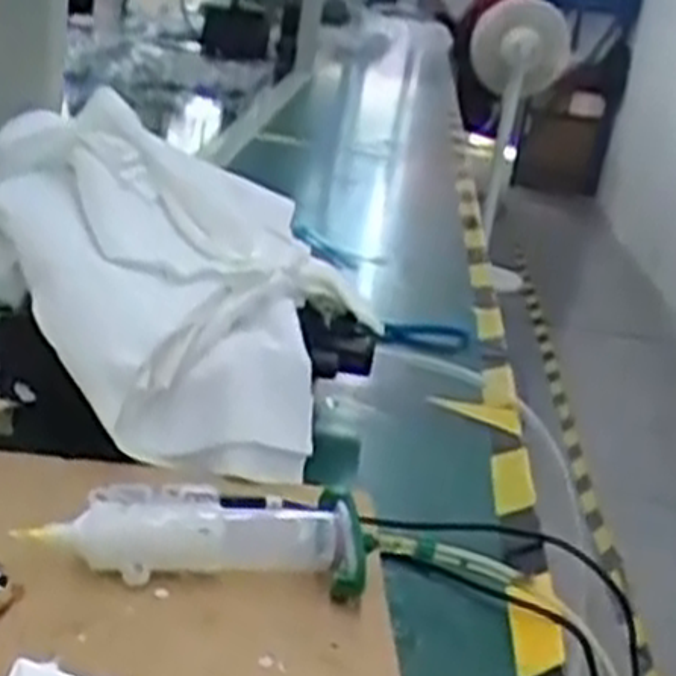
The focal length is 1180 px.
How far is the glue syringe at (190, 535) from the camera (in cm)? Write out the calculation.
Opposite edges: (12, 533), (366, 547)
Real size ≈ 14.9 cm
Size in the image = √((366 - 12)² + (547 - 533)²) = 354 px
Distance = focal length · real size / size in the image = 1180 · 14.9 / 354 = 49.7 cm
